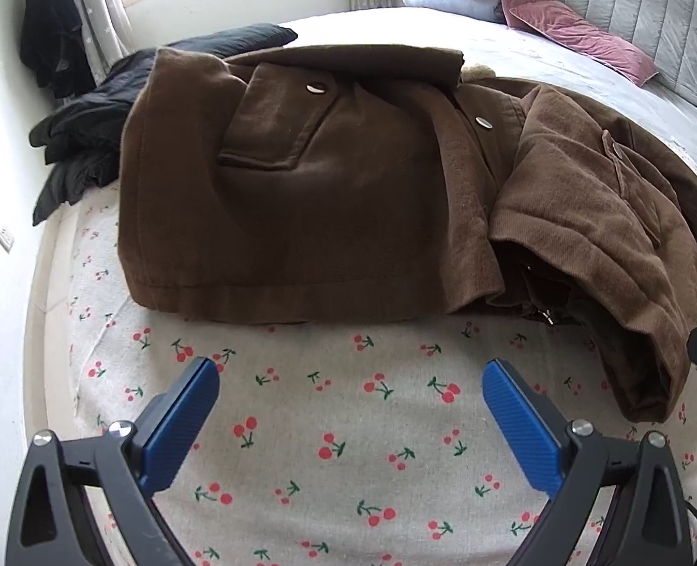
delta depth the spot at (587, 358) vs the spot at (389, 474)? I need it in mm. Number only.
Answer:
29
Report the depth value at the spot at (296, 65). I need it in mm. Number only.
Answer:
205
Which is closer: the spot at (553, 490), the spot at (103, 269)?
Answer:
spot at (553, 490)
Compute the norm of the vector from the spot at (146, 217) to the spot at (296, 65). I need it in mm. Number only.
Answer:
159
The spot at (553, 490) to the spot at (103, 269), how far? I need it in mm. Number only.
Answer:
306
